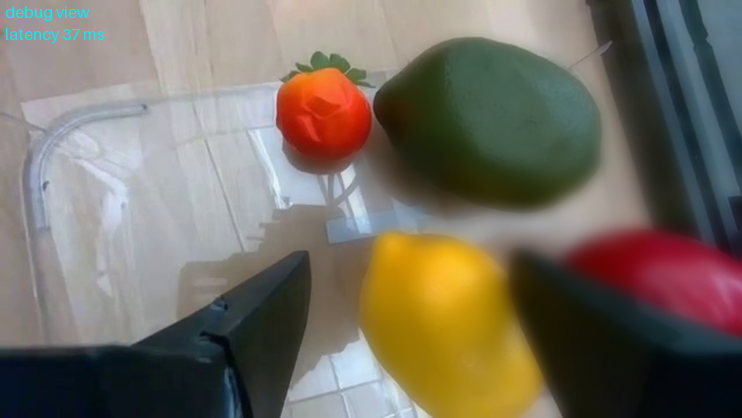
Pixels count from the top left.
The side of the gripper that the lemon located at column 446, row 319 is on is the right.
